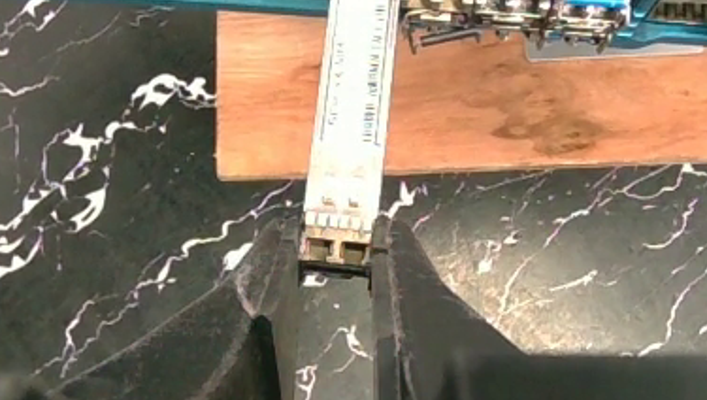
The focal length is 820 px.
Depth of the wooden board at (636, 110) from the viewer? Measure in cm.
44.1 centimeters
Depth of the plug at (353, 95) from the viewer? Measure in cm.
14.6 centimeters
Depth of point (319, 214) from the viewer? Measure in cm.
14.2 centimeters
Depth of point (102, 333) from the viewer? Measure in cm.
44.7 centimeters
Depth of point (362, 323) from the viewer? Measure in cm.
44.3 centimeters
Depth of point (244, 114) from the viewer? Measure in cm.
44.7 centimeters
